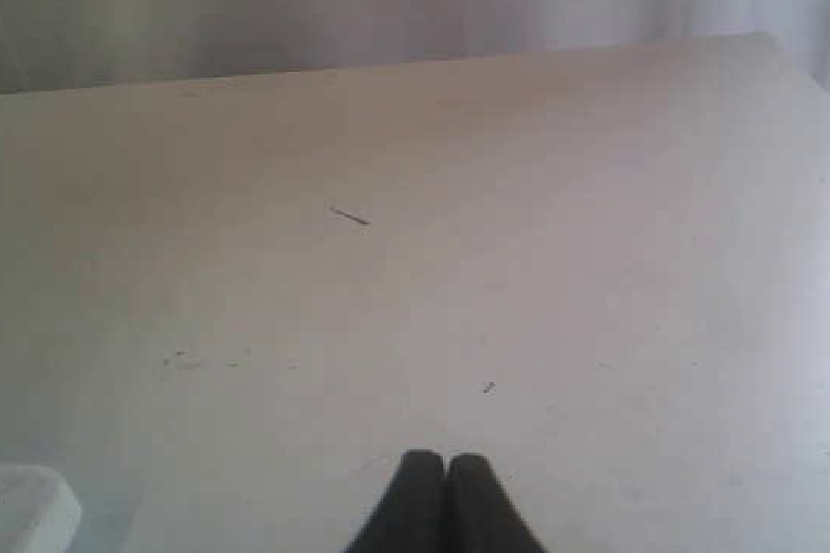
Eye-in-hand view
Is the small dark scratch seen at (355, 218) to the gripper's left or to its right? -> Left
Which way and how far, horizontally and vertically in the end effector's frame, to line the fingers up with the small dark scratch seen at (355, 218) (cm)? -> 5.0 cm left, then 4.3 cm down
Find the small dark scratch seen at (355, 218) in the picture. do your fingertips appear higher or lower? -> Lower
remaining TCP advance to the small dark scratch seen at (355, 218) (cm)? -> About 34.7 cm
